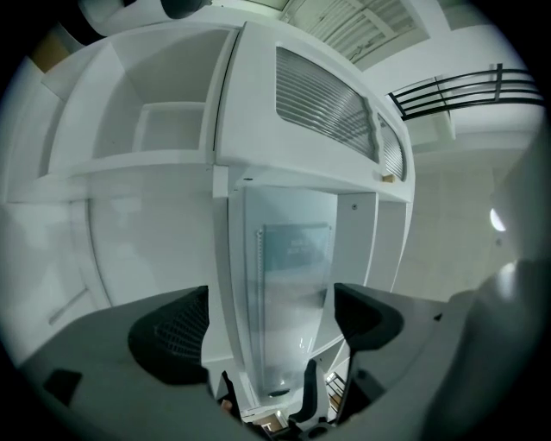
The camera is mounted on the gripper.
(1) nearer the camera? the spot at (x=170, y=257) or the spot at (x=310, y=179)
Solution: The spot at (x=310, y=179).
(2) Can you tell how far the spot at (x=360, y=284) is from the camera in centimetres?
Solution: ~27.9 centimeters.
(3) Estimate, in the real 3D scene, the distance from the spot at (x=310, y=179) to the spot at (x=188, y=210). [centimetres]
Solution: ~32.0 centimeters.
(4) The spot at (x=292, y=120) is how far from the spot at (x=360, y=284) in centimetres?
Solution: ~37.4 centimeters.
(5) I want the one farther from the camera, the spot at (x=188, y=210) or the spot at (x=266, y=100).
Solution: The spot at (x=188, y=210).
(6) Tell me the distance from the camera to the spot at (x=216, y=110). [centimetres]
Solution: ~10.9 centimeters.
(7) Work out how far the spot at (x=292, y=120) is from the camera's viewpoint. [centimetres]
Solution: ~13.6 centimeters.
